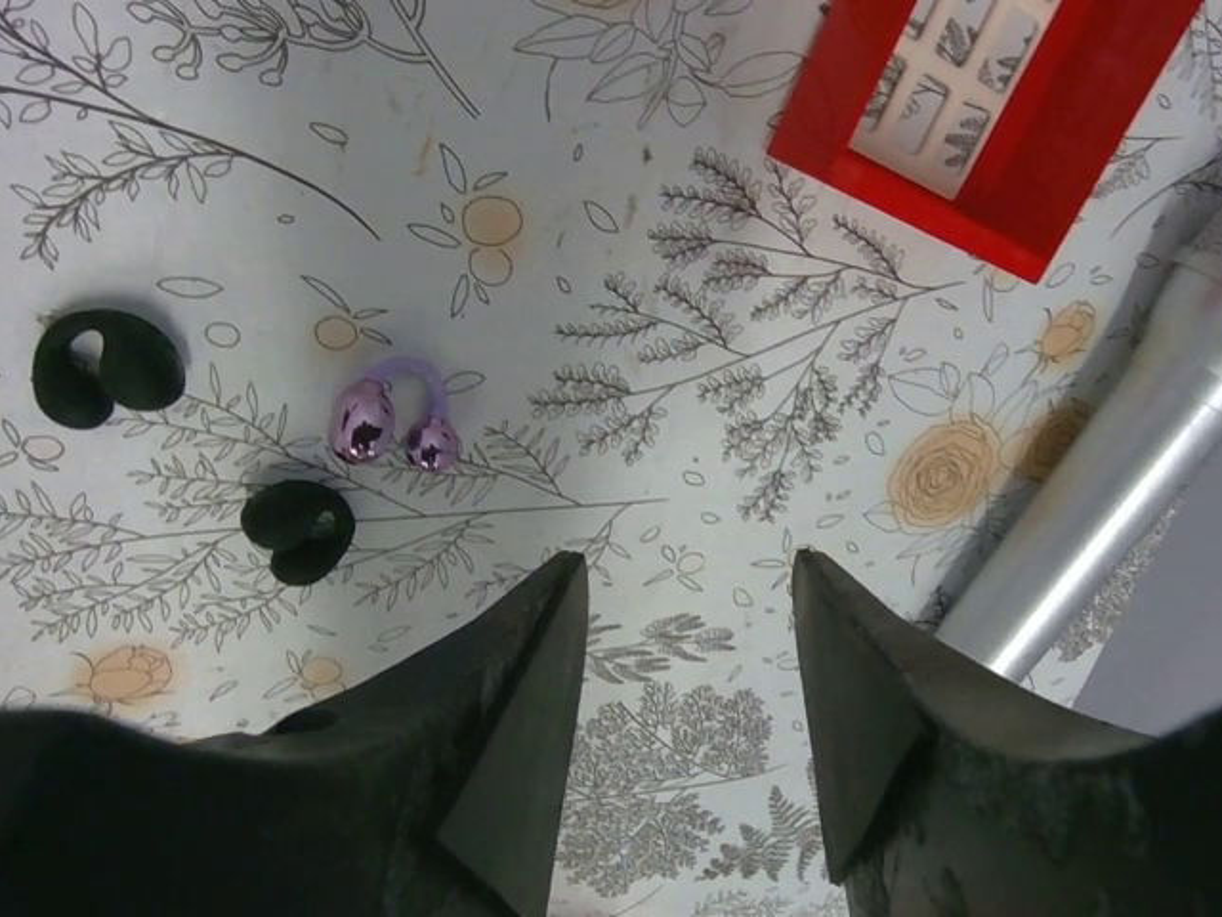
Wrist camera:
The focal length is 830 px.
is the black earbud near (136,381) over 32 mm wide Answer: No.
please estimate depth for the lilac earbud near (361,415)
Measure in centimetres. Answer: 18.0 cm from the camera.
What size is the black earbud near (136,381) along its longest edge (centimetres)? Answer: Maybe 2.7 cm.
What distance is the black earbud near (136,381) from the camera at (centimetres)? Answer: Roughly 16.0 cm from the viewpoint.
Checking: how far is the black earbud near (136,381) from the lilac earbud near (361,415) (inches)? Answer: Somewhere around 1.7 in.
